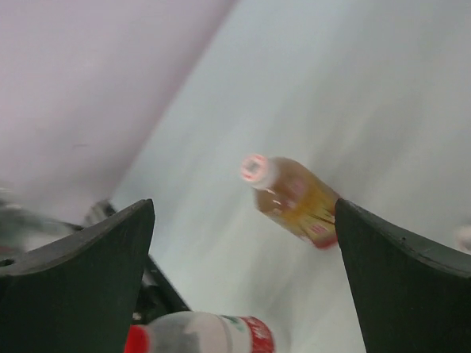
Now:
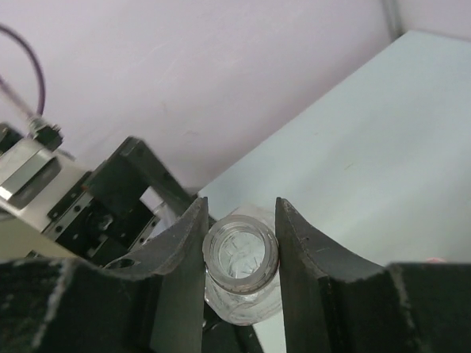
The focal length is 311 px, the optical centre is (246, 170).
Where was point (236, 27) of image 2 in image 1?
[76, 24]
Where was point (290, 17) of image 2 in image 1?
[129, 0]
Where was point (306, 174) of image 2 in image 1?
[195, 141]
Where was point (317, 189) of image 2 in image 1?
[206, 150]
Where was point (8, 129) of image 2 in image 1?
out of view
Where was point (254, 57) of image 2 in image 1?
[110, 49]
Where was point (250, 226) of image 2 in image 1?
moved
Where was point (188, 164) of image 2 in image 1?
[89, 177]
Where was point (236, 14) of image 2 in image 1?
[69, 12]
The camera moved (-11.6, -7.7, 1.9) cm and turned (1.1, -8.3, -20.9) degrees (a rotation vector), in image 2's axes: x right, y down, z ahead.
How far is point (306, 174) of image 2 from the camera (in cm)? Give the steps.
In image 1: (195, 141)
Lens distortion: small
With the camera's turn undone = (195, 141) rotated by (-1.1, 8.3, 20.9) degrees = (252, 139)
Shift in x = 252 - 306 = -54 px
Pixels from centre = 252 - 246 = 6 px
Depth = (focal length × move right - pixels from centre × move ahead) / shift = (311 × (-11.6) - 6 × 1.9) / (-54) = (-3607.6 - 11.4) / (-54) = -3619 / (-54) = 67.0 cm
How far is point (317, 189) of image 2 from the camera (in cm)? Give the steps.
In image 1: (206, 150)
Lens distortion: small
With the camera's turn undone = (206, 150) rotated by (-1.1, 8.3, 20.9) degrees = (259, 151)
Shift in x = 259 - 317 = -58 px
Pixels from centre = 259 - 246 = 13 px
Depth = (focal length × move right - pixels from centre × move ahead) / shift = (311 × (-11.6) - 13 × 1.9) / (-58) = (-3607.6 - 24.7) / (-58) = -3632.3 / (-58) = 62.6 cm
